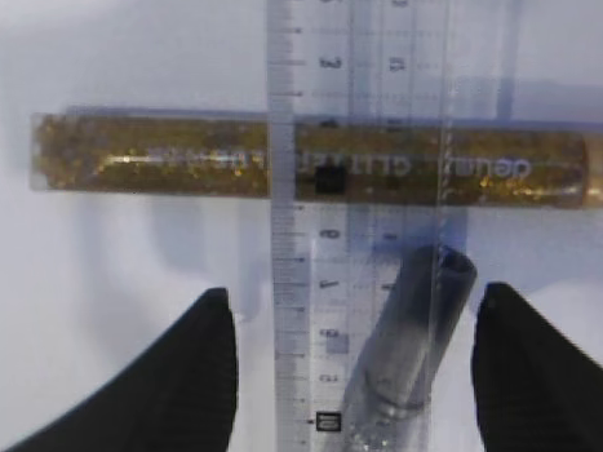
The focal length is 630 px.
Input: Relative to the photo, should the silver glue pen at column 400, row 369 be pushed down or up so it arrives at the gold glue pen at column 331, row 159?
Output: up
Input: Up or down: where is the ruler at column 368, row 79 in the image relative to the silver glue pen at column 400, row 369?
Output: up
